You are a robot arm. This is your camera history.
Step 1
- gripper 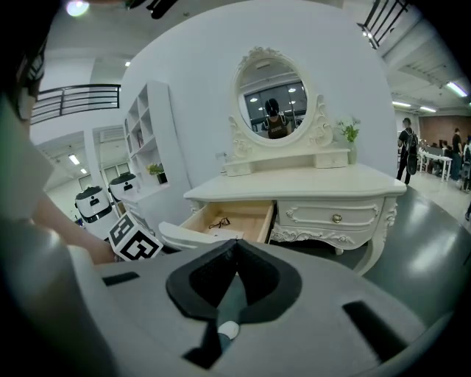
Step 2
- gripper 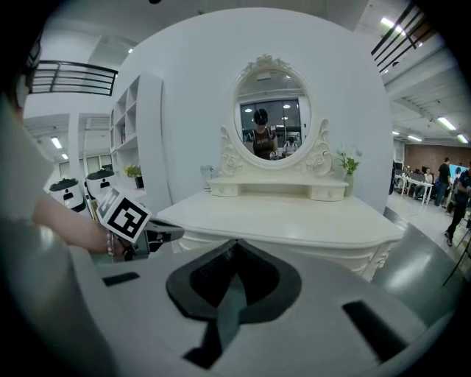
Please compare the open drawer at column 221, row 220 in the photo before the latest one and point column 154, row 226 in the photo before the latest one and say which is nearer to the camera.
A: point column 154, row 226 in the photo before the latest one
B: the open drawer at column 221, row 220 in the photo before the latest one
B
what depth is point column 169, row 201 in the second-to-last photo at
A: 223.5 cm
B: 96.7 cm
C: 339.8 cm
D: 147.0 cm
B
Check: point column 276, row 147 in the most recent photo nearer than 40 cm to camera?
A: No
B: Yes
A
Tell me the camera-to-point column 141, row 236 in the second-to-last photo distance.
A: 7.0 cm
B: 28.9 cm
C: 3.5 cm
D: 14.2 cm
D
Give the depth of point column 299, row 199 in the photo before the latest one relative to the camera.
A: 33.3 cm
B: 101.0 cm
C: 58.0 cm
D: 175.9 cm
A
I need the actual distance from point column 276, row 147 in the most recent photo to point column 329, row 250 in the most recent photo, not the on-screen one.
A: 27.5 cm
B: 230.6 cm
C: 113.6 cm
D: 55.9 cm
D
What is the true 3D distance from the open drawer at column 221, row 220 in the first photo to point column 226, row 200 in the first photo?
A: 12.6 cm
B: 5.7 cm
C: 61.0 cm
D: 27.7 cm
A
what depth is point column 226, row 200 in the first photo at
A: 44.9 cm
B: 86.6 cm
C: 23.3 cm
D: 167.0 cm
A
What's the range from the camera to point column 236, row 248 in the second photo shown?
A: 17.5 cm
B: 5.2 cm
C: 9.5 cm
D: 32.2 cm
C
